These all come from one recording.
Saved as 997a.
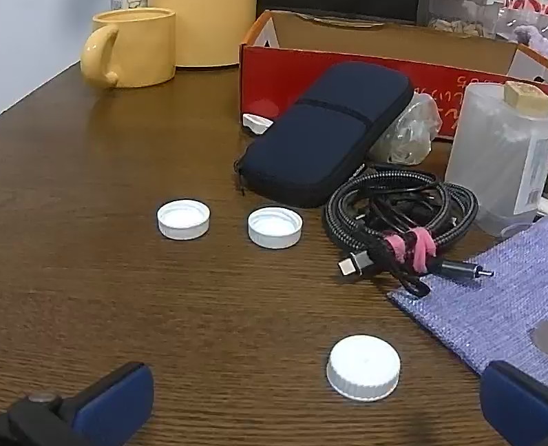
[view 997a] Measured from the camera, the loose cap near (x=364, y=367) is 196 mm away.
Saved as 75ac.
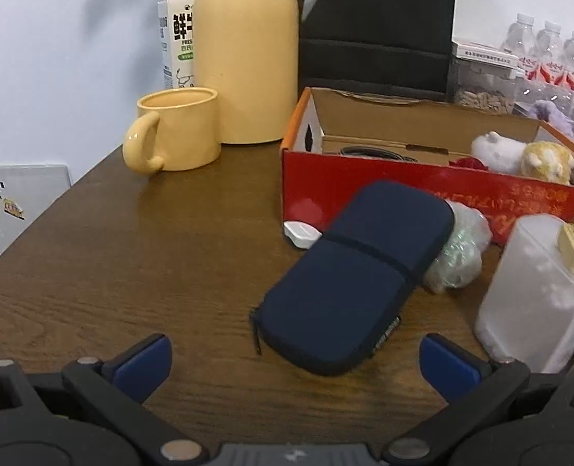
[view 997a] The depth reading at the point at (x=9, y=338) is 212 mm.
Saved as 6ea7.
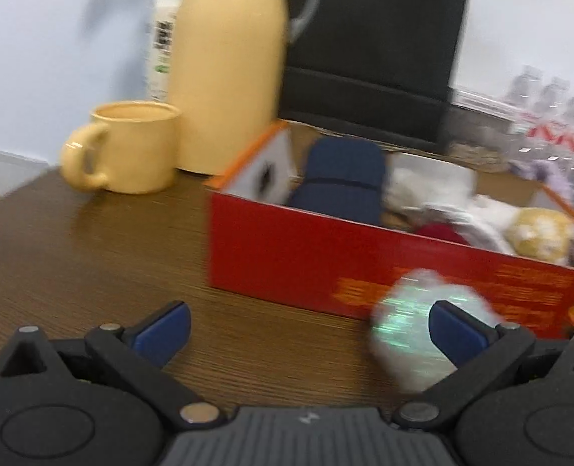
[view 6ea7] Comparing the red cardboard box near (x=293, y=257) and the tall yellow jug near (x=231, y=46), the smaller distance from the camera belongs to the red cardboard box.
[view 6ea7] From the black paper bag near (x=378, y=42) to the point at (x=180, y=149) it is 303 mm.
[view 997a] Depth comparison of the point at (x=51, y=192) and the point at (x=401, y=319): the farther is the point at (x=51, y=192).
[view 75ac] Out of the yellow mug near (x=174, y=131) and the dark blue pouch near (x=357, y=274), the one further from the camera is the yellow mug.
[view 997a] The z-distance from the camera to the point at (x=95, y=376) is 196 mm.
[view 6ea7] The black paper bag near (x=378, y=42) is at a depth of 458 mm.
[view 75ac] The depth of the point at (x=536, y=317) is 169 mm.
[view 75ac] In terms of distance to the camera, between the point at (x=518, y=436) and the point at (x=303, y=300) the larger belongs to the point at (x=303, y=300).
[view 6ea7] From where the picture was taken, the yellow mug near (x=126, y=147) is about 329 mm away.
